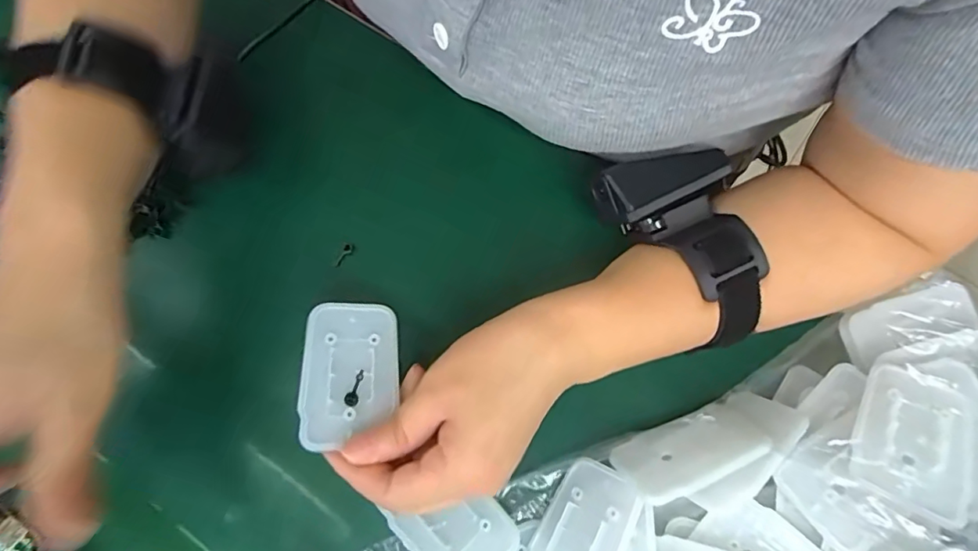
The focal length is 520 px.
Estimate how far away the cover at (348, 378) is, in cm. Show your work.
Edge pixels: (334, 302), (334, 450)
Real size ≈ 7.2 cm
Apparent size = 450 - 302 = 148 px
Distance = focal length * real size / apparent size = 520 * 7.2 / 148 = 25.3 cm
